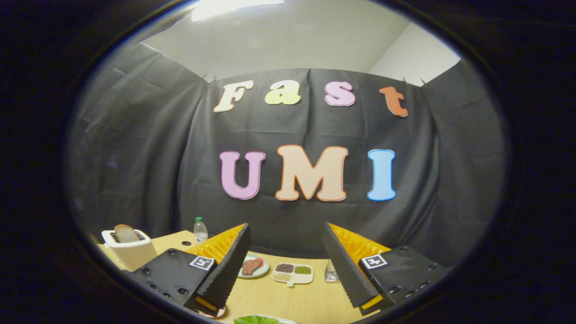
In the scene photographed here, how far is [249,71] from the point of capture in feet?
5.797

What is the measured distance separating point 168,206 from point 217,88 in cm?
110.9

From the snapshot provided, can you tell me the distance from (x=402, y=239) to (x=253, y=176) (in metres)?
0.969

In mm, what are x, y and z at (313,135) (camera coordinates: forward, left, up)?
(781, -135, 166)

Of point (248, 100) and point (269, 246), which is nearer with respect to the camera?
point (269, 246)

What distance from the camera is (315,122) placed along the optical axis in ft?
2.609

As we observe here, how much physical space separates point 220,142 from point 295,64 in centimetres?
180.9

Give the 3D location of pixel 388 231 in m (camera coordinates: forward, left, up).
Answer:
(0.576, -0.535, -0.420)

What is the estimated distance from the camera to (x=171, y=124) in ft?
2.655

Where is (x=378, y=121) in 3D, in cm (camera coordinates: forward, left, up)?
(72.5, -52.2, 27.7)

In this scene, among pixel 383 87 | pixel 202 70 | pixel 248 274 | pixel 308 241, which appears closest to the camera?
pixel 248 274

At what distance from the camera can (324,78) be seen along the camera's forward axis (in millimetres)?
860

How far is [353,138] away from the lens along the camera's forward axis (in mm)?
736

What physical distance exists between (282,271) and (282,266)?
0.128 ft

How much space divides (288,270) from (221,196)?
589 millimetres

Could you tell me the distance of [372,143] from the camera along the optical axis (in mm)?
708

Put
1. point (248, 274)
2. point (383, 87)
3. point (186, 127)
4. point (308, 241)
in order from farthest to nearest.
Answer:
point (186, 127)
point (383, 87)
point (308, 241)
point (248, 274)

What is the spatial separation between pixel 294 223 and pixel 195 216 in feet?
2.156

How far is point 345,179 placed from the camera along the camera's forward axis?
697mm

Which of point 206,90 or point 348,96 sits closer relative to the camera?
point 348,96

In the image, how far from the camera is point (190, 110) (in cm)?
96.2

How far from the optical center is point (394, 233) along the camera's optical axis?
564 millimetres

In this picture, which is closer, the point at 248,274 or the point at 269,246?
the point at 248,274
